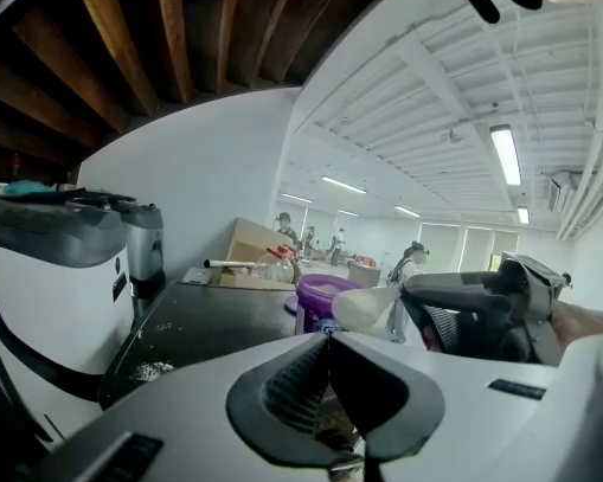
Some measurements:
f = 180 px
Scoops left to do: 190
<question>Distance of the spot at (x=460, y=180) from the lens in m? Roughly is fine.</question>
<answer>Around 2.5 m.</answer>
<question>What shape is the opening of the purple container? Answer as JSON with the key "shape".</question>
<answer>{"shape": "round"}</answer>
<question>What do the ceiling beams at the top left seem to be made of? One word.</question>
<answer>Wood</answer>
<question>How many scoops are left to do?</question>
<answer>190 scoops</answer>
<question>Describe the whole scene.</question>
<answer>A wide-angle view shows dark gripper jaws in front of a dark work surface holding a purple tub and other items. Behind it is a bright white room with strip lights, large windows and several people. Dark grey and white equipment stands on the left, and another gripper-like device is on the right.</answer>
